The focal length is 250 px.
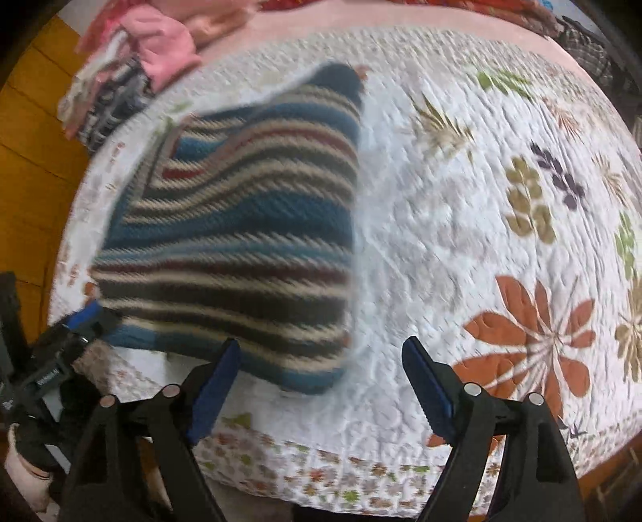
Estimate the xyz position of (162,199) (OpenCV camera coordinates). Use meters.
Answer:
(-0.141, -0.066, 0.179)

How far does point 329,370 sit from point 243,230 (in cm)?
9.3

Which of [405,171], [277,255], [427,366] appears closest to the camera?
[427,366]

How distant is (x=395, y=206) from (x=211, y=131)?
0.19 m

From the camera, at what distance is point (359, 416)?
0.15 metres

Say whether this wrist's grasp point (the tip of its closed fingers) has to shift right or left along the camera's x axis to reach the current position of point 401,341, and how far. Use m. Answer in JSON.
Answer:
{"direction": "right", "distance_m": 0.052}

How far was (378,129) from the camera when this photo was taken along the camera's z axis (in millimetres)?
198

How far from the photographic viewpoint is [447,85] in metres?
0.19

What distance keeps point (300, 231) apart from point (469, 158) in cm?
16.3

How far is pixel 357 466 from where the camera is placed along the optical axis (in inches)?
5.44

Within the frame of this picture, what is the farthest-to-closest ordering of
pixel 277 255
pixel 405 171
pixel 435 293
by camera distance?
pixel 405 171
pixel 435 293
pixel 277 255

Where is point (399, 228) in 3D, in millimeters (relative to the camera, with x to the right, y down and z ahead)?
(57, -33, 172)

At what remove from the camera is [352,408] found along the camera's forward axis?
155 mm

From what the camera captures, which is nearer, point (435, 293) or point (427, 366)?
point (427, 366)

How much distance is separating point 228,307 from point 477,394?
13.4 cm

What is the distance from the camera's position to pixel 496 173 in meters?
0.16

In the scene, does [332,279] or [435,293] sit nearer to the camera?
[332,279]

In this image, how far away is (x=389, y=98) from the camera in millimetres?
206

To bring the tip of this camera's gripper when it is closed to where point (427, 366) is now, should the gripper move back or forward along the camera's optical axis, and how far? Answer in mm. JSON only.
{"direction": "back", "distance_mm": 47}

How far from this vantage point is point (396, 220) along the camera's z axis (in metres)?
0.17

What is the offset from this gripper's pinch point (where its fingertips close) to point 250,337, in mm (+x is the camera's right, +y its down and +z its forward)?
(-42, 0, 6)

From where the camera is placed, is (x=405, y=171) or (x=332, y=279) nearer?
(x=332, y=279)

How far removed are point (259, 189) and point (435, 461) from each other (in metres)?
0.21

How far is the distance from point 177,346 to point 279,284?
0.346 ft

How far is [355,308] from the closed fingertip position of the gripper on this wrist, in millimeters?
45

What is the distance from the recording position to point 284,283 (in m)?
0.12

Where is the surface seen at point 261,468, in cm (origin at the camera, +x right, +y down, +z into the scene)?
(-5.2, 16.6, 15.6)
